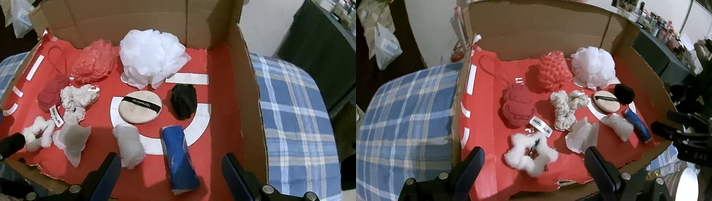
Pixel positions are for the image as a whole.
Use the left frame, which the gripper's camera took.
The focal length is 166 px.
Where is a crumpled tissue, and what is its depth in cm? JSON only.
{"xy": [73, 138], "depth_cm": 17.5}
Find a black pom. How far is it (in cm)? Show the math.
Pixel: (183, 101)
Endpoints: (181, 83), (185, 119)
Size in the image = √((185 − 181)² + (119 − 83)²) = 36 px
True size ≈ 4.3 cm
Distance = focal length × true size / size in the image = 166 × 4.3 / 36 = 19.8 cm
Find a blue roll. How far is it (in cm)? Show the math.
Pixel: (179, 160)
Endpoints: (167, 161), (190, 156)
Size in the image = √((190 − 167)² + (161 − 156)²) = 24 px
True size ≈ 2.5 cm
Distance = focal length × true size / size in the image = 166 × 2.5 / 24 = 17.3 cm
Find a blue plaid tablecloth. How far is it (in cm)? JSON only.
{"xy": [292, 115], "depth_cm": 20.6}
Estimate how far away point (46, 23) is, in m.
0.23
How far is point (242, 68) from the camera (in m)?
0.18
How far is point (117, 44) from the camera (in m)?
0.29
